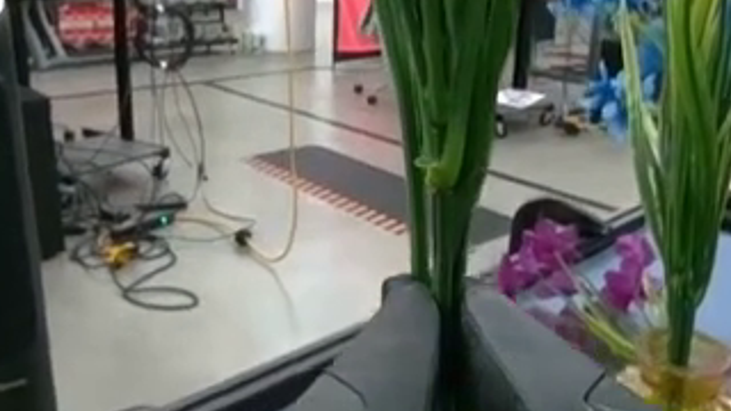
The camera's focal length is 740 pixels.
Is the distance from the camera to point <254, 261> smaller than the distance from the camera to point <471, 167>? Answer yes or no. No
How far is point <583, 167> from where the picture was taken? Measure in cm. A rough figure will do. 356 cm
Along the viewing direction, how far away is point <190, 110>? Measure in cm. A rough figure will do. 450 cm
